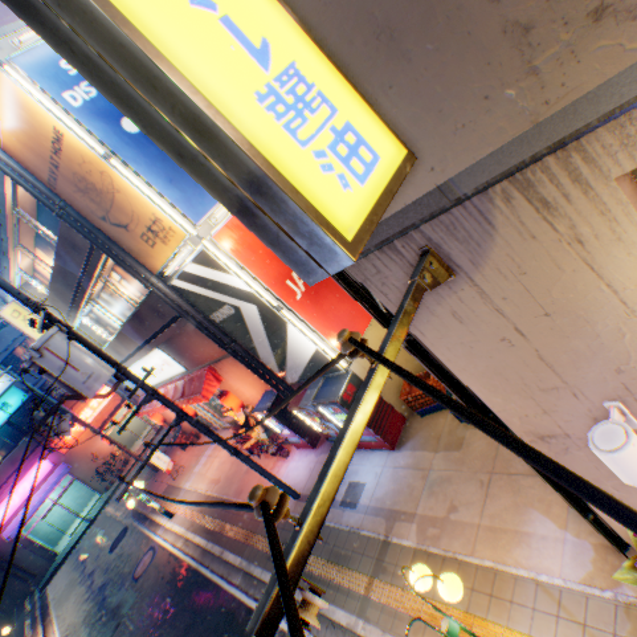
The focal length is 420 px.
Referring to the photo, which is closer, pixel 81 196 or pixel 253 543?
pixel 81 196

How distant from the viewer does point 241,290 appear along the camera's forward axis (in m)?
9.47

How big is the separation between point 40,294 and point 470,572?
21.1 meters

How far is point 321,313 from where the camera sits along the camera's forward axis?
33.2ft

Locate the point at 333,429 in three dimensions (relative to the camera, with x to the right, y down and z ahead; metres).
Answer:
(0.40, 2.94, 11.37)

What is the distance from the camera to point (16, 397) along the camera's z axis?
2975 centimetres

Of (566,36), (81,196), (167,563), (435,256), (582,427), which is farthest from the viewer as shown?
(167,563)

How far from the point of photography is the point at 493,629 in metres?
6.27

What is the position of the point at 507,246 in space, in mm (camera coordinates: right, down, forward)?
(1142, -434, 2527)

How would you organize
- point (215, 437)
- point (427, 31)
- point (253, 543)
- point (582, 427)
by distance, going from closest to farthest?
point (427, 31) < point (582, 427) < point (215, 437) < point (253, 543)

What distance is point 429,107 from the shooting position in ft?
6.94

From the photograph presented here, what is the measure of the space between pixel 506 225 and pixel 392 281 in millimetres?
986

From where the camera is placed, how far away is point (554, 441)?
12.7 ft

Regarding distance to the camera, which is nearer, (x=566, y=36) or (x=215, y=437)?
(x=566, y=36)

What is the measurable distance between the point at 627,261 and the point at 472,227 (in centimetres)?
82

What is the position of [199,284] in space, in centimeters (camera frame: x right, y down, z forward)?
(-284, -84, 1015)

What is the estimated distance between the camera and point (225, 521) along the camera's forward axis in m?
14.7

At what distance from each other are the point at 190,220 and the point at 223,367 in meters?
6.61

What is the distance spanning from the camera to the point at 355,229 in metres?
1.95

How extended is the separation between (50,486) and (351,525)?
2787 cm

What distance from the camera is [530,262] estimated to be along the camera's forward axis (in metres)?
2.54

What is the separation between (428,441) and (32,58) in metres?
11.2

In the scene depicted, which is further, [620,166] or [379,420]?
[379,420]
